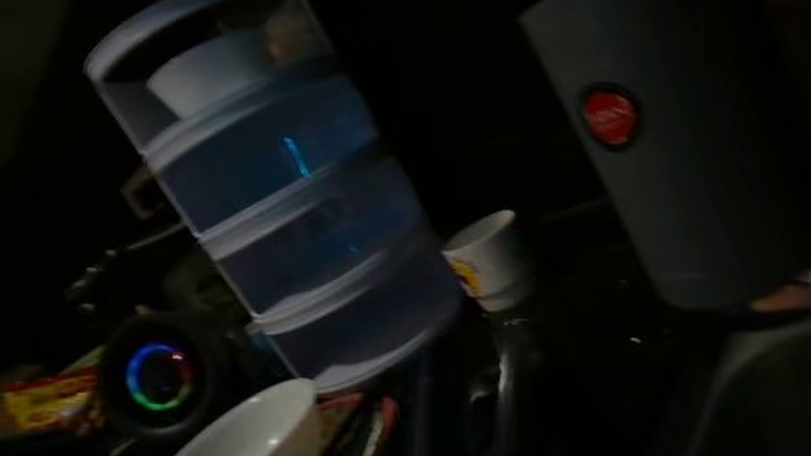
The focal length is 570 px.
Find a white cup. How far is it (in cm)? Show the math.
Pixel: (489, 261)
Edge pixels: (462, 282), (522, 248)
Apparent size = √((522 - 462)² + (282 - 248)²) = 69 px
Physical size ≈ 7.2 cm
Depth = focal length · physical size / apparent size = 570 · 7.2 / 69 = 59.5 cm
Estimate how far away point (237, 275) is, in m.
0.593
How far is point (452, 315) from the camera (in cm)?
62.9
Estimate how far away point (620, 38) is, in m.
0.338
